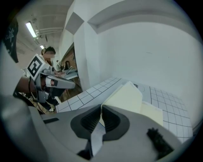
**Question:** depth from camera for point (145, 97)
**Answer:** 23.5 cm

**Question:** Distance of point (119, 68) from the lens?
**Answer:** 49.6 cm

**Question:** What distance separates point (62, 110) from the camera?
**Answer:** 18.2 cm

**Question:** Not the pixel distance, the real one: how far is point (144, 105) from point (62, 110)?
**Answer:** 42.3 cm

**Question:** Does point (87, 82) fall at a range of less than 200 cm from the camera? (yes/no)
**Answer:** yes

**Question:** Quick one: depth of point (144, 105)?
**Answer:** 18.3 cm

